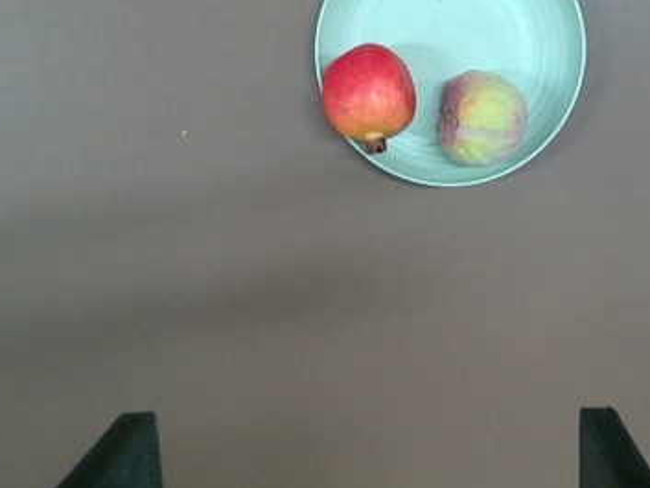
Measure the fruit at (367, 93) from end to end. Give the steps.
Physical size ≈ 7.5 cm
Edge pixels: (335, 60), (402, 128)
Size in pixels = √((402 - 335)² + (128 - 60)²) = 95 px
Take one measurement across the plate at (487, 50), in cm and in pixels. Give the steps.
Physical size ≈ 22.5 cm
Edge pixels: (315, 50), (584, 50)
Size in pixels = 584 - 315 = 269 px
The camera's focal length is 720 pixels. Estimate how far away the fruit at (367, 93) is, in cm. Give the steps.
Depth = focal length · physical size / size in pixels = 720 · 7.5 / 95 = 56.8 cm
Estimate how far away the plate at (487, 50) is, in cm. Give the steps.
Depth = focal length · physical size / size in pixels = 720 · 22.5 / 269 = 60.2 cm
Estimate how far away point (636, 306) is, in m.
0.641
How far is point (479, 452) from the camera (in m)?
0.663
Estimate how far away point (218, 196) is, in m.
0.634
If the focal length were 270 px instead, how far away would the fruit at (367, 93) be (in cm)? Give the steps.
Depth = focal length · physical size / size in pixels = 270 · 7.5 / 95 = 21.3 cm
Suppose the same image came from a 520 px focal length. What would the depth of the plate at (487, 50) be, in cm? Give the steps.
Depth = focal length · physical size / size in pixels = 520 · 22.5 / 269 = 43.5 cm
